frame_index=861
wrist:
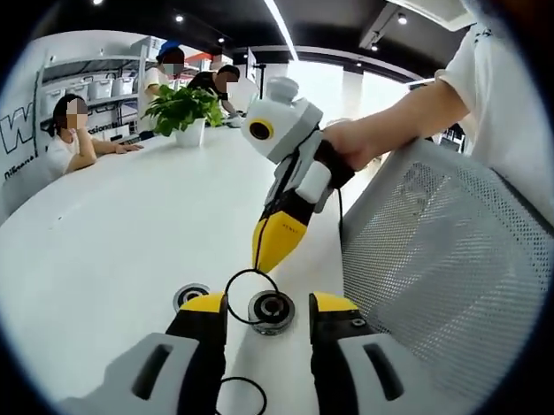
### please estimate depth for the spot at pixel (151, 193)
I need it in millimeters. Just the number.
343

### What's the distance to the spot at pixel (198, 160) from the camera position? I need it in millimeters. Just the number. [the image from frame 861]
558

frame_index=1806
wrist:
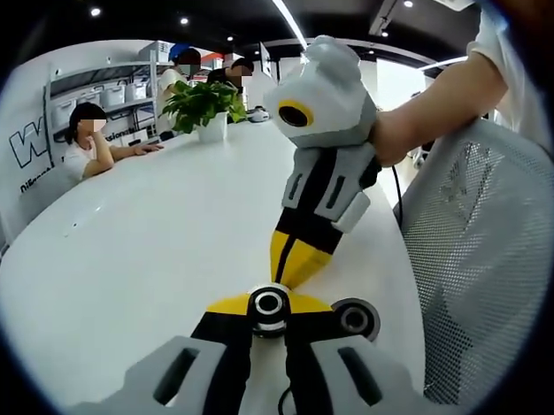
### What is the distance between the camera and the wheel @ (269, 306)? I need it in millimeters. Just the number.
118

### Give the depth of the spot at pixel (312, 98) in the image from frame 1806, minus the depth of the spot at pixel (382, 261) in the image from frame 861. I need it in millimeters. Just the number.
-85

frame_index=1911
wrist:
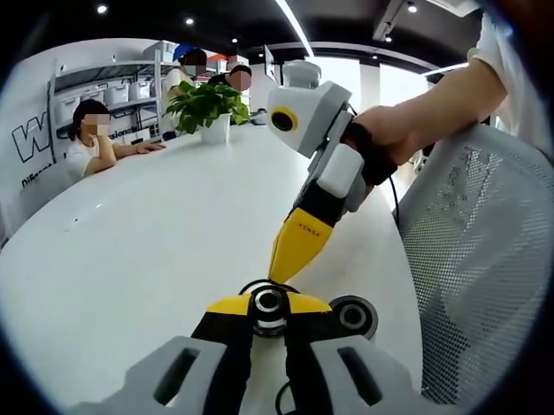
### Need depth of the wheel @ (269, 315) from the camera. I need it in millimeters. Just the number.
111

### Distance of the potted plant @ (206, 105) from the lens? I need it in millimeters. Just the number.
635

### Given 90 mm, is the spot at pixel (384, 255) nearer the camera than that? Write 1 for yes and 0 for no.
0

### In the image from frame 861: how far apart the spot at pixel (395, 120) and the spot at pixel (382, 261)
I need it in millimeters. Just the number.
185

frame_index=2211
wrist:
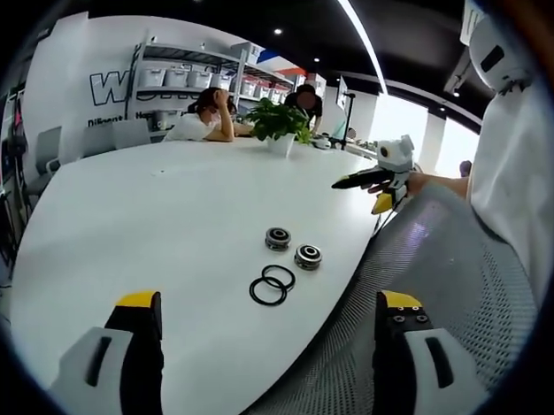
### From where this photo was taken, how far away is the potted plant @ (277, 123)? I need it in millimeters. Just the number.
891

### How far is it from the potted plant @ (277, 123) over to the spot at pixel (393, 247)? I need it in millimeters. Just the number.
817

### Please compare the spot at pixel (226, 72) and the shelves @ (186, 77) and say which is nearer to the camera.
shelves @ (186, 77)

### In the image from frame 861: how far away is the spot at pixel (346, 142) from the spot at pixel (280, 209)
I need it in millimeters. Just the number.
117

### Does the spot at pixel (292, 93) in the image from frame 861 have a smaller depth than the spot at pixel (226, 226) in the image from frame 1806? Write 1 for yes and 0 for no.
1

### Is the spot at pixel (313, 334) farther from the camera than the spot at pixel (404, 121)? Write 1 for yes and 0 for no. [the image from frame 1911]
0

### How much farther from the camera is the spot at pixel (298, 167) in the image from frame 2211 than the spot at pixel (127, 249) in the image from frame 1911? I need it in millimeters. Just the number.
618

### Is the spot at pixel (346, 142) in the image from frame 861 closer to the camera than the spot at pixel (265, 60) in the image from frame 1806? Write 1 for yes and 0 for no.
1

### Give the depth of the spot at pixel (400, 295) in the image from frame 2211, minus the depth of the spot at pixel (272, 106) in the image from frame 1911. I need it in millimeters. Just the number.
-65

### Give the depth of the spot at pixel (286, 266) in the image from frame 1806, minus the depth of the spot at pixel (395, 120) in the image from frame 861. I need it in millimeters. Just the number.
-60

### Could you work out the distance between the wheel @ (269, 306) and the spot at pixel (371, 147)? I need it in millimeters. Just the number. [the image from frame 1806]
135

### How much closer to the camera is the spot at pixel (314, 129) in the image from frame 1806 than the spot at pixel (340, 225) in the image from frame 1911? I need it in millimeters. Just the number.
100

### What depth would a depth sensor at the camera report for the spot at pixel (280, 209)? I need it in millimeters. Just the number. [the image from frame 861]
145

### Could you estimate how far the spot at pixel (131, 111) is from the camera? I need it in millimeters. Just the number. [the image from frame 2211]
1547

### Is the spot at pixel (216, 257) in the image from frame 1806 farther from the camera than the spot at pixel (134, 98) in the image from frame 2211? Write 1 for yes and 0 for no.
0

